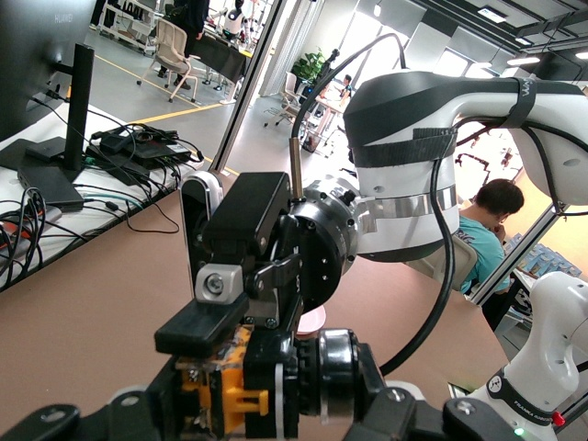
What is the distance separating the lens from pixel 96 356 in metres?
0.581

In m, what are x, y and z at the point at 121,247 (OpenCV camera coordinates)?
(-0.412, 0.054, 0.834)

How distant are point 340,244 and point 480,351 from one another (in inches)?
43.62

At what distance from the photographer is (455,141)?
1.067 feet

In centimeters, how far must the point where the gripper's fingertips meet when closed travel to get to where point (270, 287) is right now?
3.3

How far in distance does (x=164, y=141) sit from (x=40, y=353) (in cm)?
91.9

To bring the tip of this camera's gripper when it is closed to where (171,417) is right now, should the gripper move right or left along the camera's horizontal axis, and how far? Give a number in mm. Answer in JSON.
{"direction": "left", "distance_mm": 34}

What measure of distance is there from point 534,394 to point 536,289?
219 mm

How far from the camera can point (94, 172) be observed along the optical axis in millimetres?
1051

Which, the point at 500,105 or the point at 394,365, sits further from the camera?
the point at 500,105

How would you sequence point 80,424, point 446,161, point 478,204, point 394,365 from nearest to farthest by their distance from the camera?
1. point 80,424
2. point 394,365
3. point 446,161
4. point 478,204

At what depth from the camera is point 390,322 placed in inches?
41.98

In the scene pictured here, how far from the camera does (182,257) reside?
89.9 cm

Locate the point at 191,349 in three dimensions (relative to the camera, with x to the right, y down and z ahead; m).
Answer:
(-0.036, 0.043, 0.123)

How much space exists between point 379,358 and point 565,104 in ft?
2.379

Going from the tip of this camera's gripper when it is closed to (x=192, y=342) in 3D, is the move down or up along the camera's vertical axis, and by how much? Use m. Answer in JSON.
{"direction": "up", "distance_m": 0.022}

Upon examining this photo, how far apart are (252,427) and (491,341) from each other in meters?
1.376

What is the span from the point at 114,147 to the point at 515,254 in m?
1.555

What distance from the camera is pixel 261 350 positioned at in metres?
0.127

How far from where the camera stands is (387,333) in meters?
1.011

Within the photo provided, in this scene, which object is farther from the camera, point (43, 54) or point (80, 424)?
point (43, 54)

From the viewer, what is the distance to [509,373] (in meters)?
0.790

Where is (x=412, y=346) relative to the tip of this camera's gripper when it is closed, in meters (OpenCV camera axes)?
(0.109, 0.041, 0.136)

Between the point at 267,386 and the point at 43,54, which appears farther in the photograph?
the point at 43,54

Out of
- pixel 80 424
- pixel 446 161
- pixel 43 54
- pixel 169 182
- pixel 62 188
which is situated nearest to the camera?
pixel 80 424

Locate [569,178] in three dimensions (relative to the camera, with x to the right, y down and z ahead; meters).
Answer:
(0.283, -0.048, 0.367)

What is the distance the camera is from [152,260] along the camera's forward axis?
844 mm
